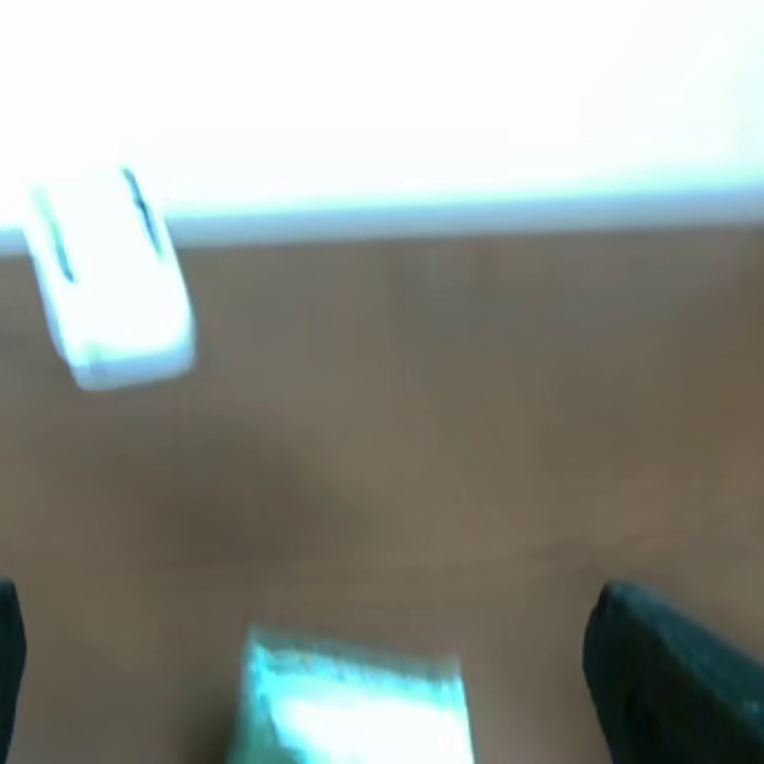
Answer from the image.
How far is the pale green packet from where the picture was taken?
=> 369 mm.
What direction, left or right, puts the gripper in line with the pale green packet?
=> For the pale green packet, it's right.
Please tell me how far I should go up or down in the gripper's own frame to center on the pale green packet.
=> 246 mm down in the wrist view.
